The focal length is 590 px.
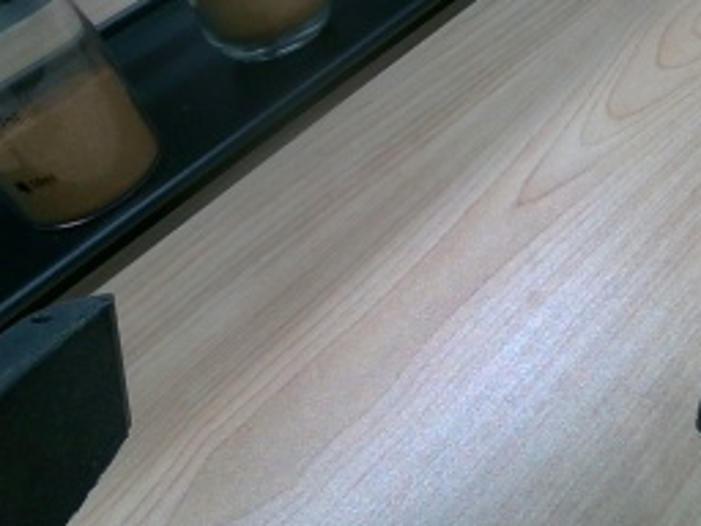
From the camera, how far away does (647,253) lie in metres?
0.138

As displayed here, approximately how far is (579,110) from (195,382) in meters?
0.139

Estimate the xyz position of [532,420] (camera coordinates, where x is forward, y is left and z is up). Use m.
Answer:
(0.116, -0.036, -0.031)

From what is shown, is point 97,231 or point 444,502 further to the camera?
point 97,231

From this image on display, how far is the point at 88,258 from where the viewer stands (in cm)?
17.5

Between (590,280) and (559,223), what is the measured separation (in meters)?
0.022

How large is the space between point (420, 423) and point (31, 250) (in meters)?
0.133

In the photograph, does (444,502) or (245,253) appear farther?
(245,253)

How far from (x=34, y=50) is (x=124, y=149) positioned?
3.6 centimetres

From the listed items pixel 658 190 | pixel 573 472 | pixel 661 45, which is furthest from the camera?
pixel 661 45

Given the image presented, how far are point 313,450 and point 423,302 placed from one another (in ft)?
0.147

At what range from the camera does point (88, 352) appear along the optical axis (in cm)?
7.8

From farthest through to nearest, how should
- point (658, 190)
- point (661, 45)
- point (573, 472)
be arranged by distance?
1. point (661, 45)
2. point (658, 190)
3. point (573, 472)

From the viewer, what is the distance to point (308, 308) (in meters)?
0.155

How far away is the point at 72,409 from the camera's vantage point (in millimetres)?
74

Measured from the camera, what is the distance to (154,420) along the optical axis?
0.142 meters

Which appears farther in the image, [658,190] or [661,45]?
[661,45]

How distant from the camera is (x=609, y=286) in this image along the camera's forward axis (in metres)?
0.134

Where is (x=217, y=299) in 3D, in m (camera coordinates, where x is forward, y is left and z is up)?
(0.167, 0.038, -0.011)

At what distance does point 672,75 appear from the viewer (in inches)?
7.31

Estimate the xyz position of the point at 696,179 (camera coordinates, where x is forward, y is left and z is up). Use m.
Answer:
(0.151, -0.088, 0.021)

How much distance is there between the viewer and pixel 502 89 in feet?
0.676
